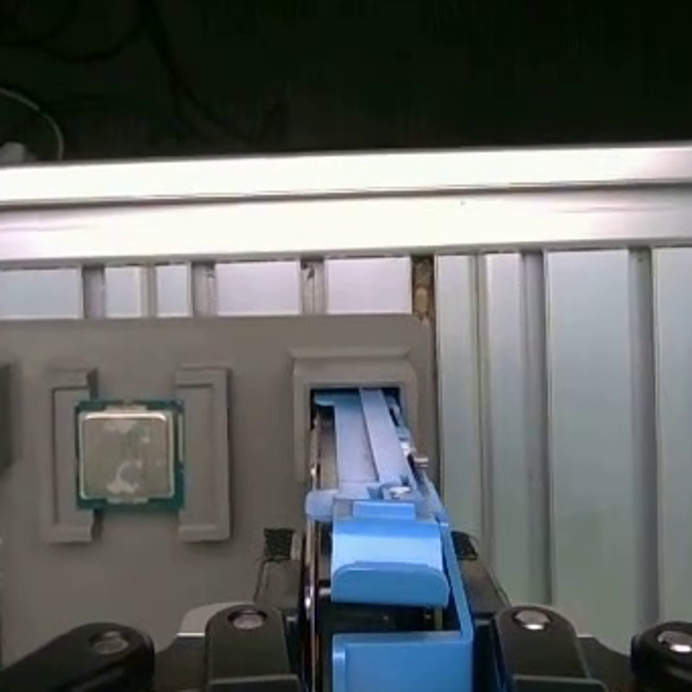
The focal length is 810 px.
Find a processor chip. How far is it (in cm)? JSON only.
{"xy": [130, 447], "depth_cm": 27.2}
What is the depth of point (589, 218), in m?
0.293
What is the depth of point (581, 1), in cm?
113.0
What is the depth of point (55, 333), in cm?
28.4
